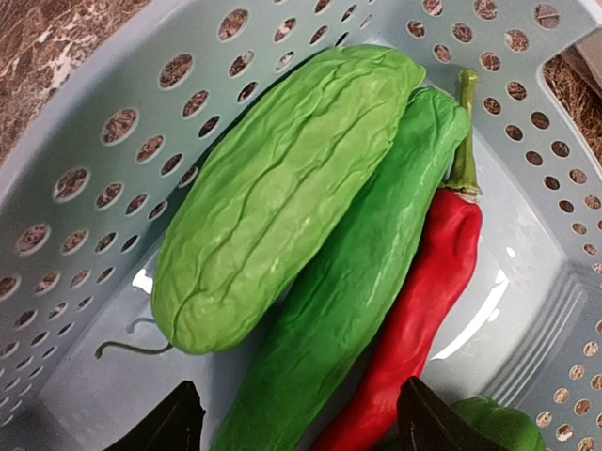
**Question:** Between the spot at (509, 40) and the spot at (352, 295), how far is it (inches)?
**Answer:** 3.9 inches.

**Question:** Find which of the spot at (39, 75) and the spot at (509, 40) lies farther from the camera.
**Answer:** The spot at (39, 75).

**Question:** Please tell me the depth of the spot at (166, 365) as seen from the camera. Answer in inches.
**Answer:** 4.6 inches.

